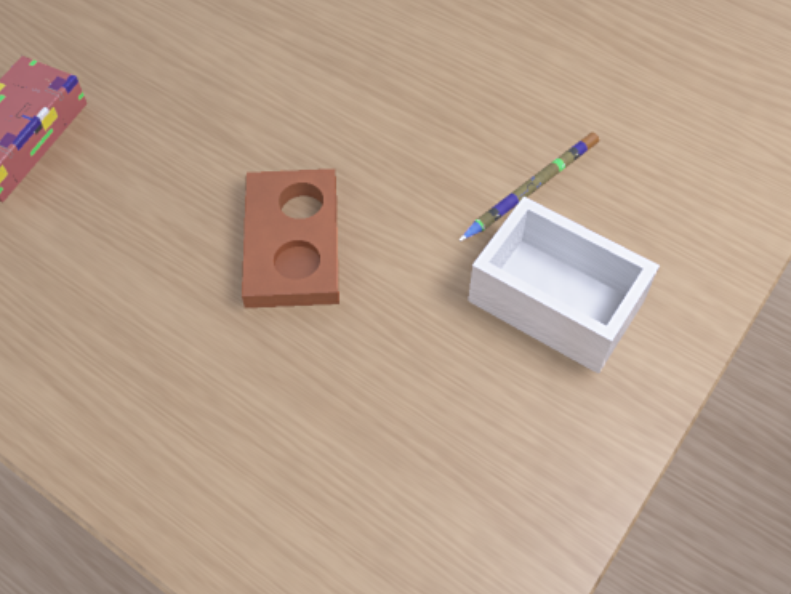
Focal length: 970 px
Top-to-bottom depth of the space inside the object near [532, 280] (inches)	1.5
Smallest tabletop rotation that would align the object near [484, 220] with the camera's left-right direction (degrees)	42
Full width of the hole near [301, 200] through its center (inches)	1.3
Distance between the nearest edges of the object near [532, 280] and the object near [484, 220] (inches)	0.7
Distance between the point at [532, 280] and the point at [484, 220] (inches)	2.4
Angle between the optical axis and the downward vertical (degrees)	31
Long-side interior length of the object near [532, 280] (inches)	3.5
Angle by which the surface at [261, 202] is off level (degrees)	0
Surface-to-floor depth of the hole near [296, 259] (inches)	0.3
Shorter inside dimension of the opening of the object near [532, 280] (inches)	2.1
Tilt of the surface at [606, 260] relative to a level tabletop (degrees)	89
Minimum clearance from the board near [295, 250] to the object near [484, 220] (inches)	3.5
